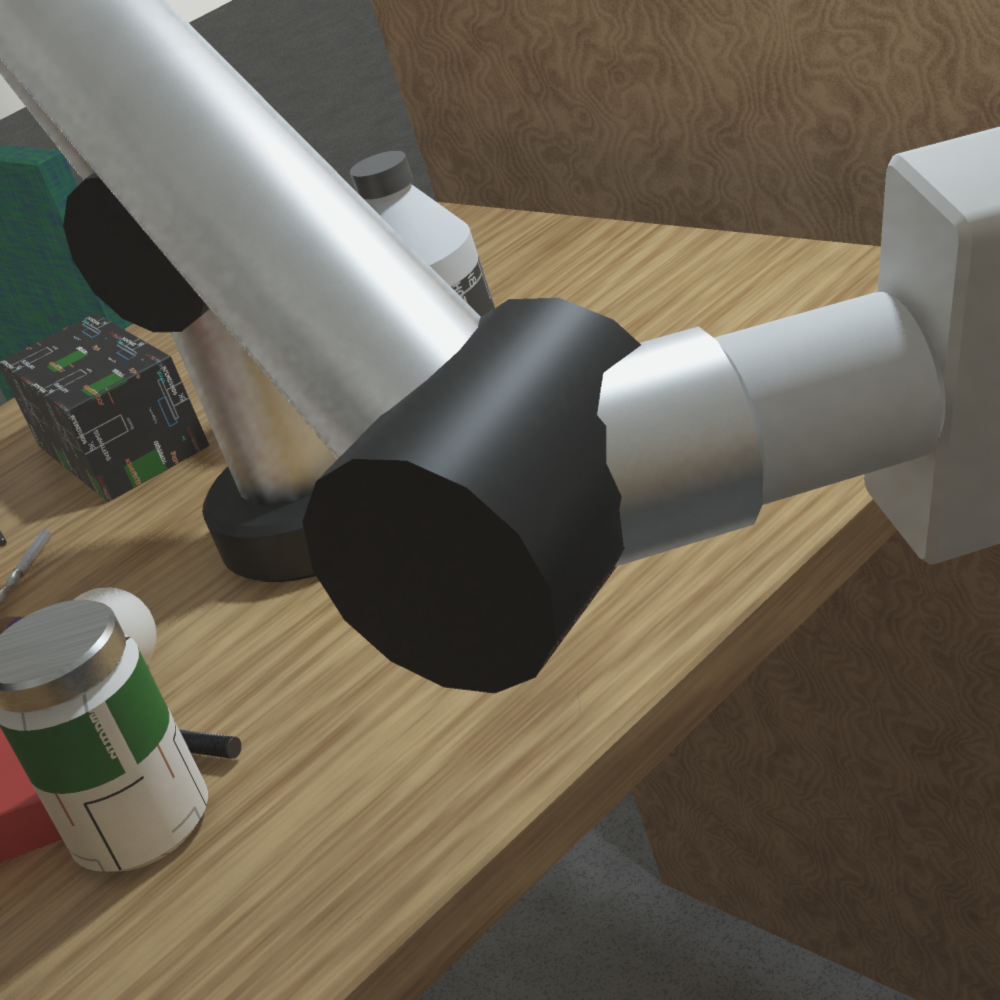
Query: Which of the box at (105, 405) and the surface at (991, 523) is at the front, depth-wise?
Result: The surface at (991, 523).
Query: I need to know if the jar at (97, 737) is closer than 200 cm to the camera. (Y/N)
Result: Y.
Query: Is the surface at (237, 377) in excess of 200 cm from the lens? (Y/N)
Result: N.
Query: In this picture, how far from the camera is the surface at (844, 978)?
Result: About 166 cm.
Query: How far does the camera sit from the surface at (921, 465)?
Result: About 55 cm.
